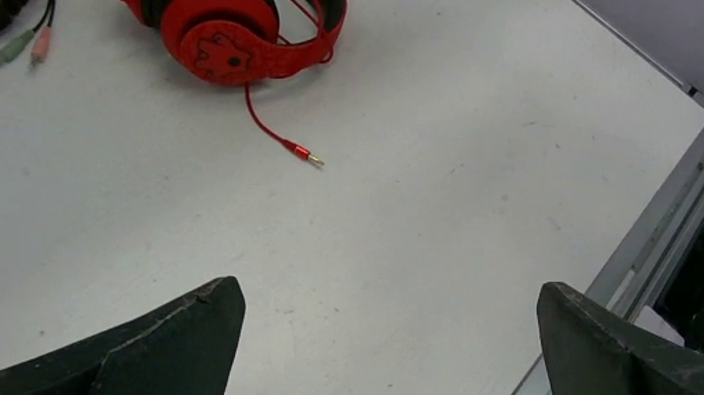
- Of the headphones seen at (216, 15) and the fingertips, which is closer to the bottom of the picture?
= the fingertips
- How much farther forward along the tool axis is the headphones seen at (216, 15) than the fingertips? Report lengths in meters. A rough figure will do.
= 0.29
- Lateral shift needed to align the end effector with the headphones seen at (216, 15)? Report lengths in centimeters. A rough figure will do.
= 14 left
